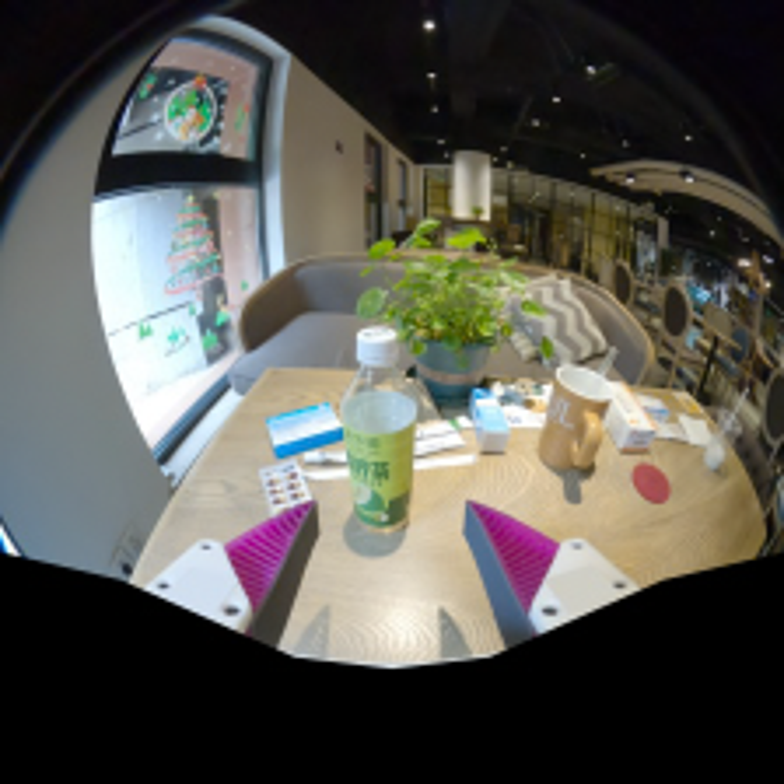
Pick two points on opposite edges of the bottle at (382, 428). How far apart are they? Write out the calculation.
Real size: about 5.6 cm
Edges: (344, 428), (414, 428)
Size in pixels = 414 - 344 = 70 px
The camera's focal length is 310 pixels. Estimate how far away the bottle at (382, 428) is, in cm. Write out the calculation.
Distance from the camera = focal length * real size / size in pixels = 310 * 5.6 / 70 = 24.8 cm
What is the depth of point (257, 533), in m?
0.105
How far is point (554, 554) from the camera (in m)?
0.087
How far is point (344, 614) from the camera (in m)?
0.226
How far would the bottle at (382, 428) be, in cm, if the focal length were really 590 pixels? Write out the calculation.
Distance from the camera = focal length * real size / size in pixels = 590 * 5.6 / 70 = 47.2 cm
